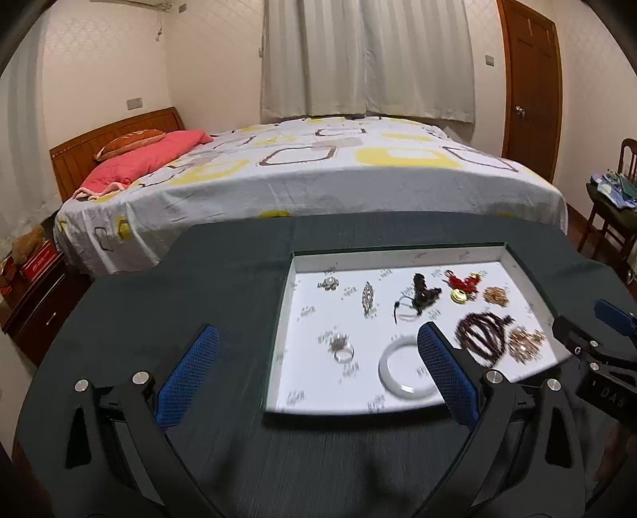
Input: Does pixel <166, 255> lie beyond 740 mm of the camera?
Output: nope
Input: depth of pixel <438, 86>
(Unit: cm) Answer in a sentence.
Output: Measured from the camera, pixel <438, 86> is 131.5 cm away.
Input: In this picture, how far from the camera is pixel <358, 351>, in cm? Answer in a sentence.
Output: Pixel <358, 351> has a depth from the camera of 23.2 cm.
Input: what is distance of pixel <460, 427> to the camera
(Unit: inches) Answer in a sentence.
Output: From the viewpoint of this photo, pixel <460, 427> is 5.9 in away.
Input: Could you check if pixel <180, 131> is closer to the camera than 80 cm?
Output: nope
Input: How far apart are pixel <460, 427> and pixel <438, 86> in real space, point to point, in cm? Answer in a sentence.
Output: Pixel <460, 427> and pixel <438, 86> sit about 197.0 cm from each other.
